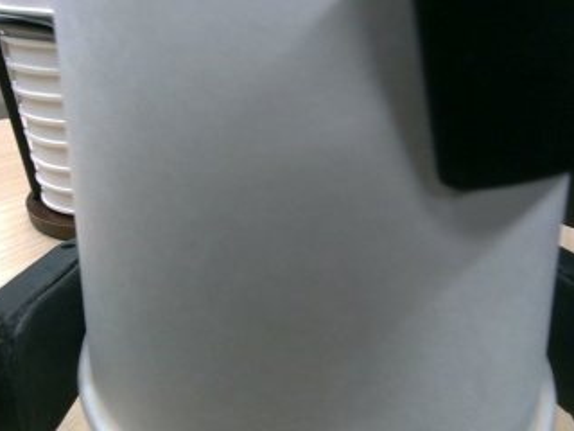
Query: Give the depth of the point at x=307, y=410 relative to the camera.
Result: 0.05 m
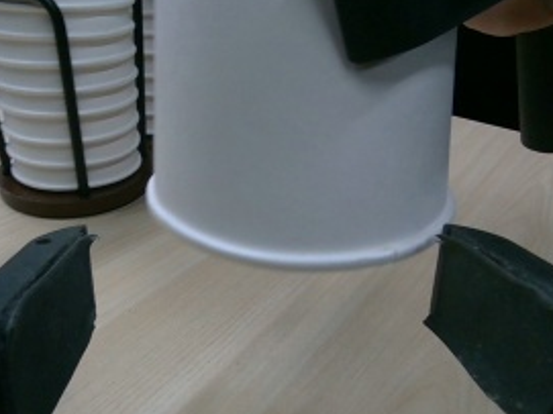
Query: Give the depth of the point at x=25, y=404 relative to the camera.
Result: 0.07 m
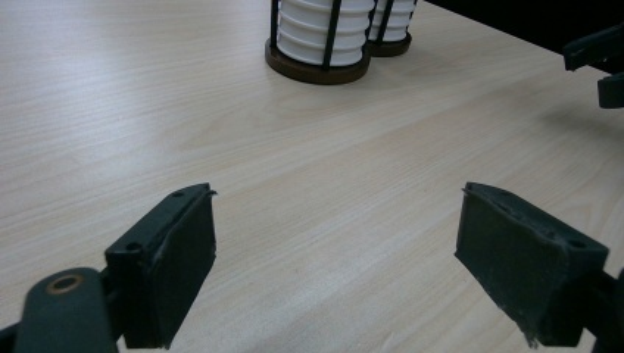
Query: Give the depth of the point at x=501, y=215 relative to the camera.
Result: 0.08 m
